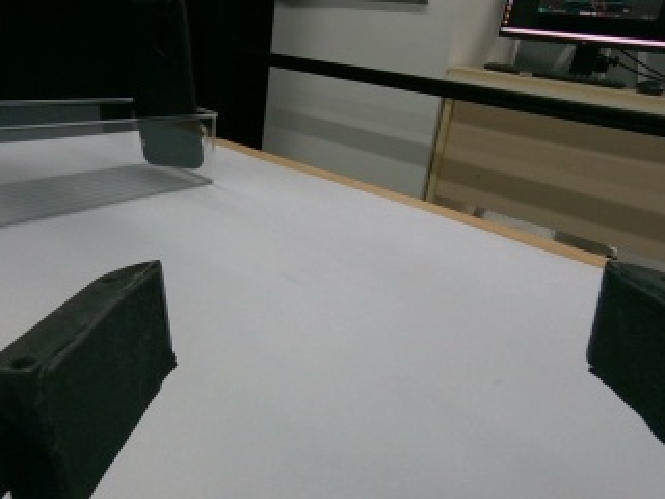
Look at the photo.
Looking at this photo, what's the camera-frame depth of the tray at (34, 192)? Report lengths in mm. 349 mm.
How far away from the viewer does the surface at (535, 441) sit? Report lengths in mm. 203 mm.
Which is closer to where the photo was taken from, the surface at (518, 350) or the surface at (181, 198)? The surface at (518, 350).
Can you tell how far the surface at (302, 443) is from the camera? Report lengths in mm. 188 mm.
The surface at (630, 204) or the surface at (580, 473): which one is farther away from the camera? The surface at (630, 204).
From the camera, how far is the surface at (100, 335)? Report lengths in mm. 69 mm.
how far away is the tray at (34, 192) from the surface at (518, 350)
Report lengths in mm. 365 mm.
